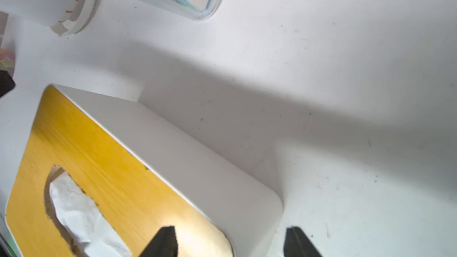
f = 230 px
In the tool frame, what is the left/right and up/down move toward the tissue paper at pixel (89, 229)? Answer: 9.9 cm left, 5.7 cm down.
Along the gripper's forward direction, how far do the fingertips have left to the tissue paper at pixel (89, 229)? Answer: About 4.6 cm.
